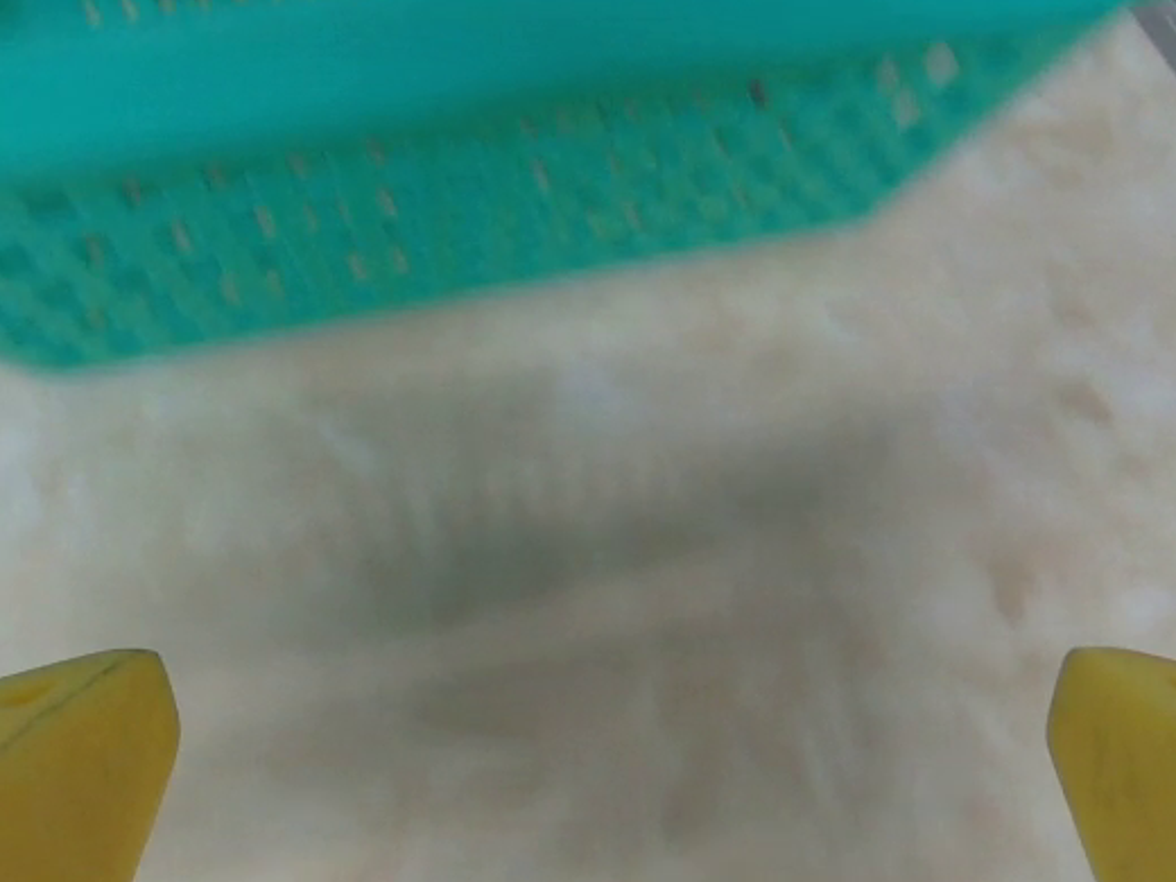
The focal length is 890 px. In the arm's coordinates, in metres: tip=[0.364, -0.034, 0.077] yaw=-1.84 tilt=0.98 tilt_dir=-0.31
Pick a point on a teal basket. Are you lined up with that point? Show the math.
Teal basket: at (372, 123)
Where the gripper would land if lowered straight down: (590, 767)
Gap right in the picture: about -0.026 m
Gap up in the picture: about 0.047 m
Picture right, in the arm's axes = (cos(yaw), sin(yaw)) = (cos(-1.84), sin(-1.84)) = (-0.266, -0.964)
Picture up, in the arm's axes = (-sin(yaw), cos(yaw)) = (0.964, -0.266)
Move = gap right * picture right + gap up * picture up = -0.026 * (-0.266, -0.964) + 0.047 * (0.964, -0.266) = (0.052, 0.013) m
Goal = tip + move = (0.364, -0.034) + (0.052, 0.013) = (0.416, -0.021) m
Length of the move = sqrt(0.052^2 + 0.013^2) = 0.054 m
Lined up (within 0.02 m)? 0.054 >= 0.02, so no
